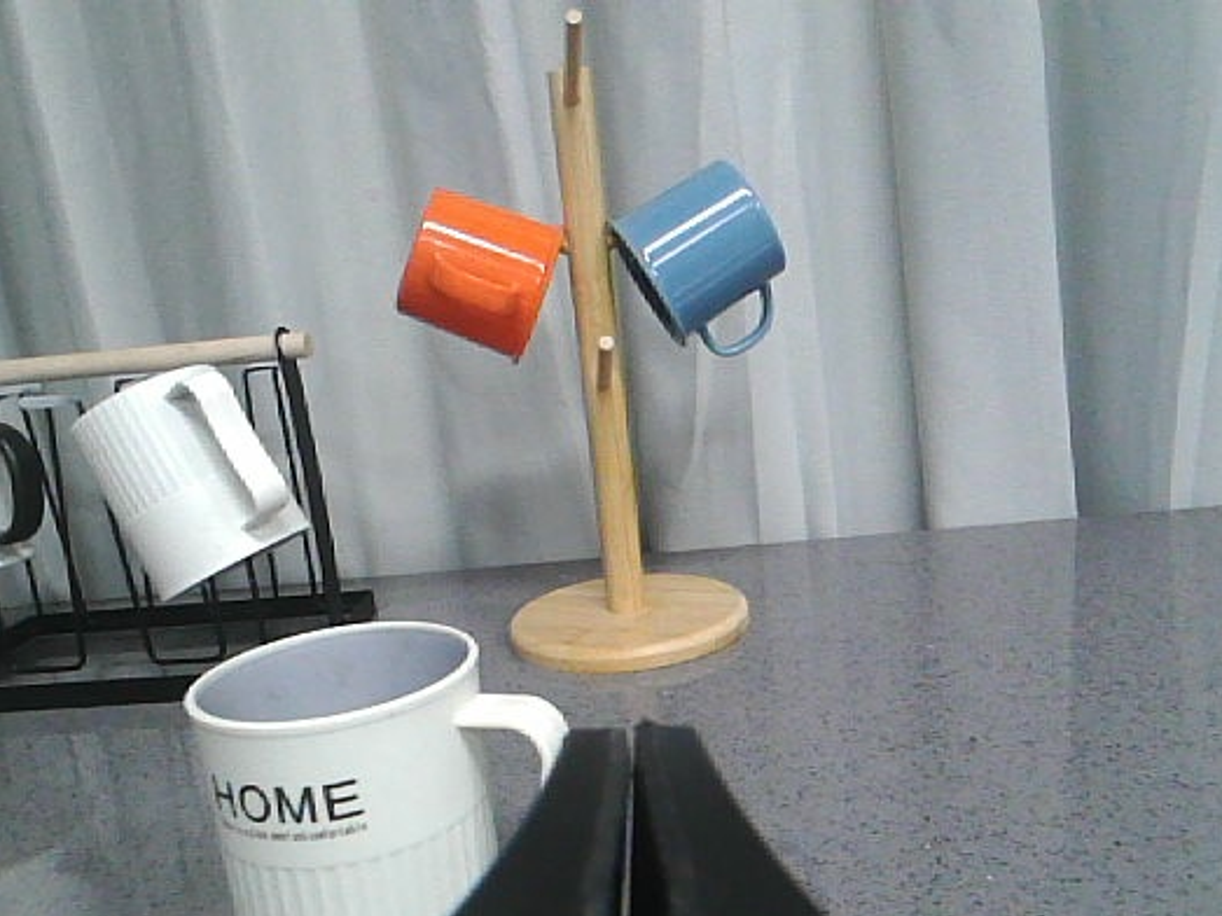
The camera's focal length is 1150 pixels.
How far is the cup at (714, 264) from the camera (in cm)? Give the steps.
Physical span ≈ 7.1 cm
Edges: (650, 302), (773, 230)
Span in pixels = √((773 - 650)² + (302 - 230)²) = 143 px
Depth = focal length × physical span / span in pixels = 1150 × 7.1 / 143 = 57.1 cm
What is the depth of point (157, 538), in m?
0.573
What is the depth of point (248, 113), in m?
0.744
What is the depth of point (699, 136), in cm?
73.5
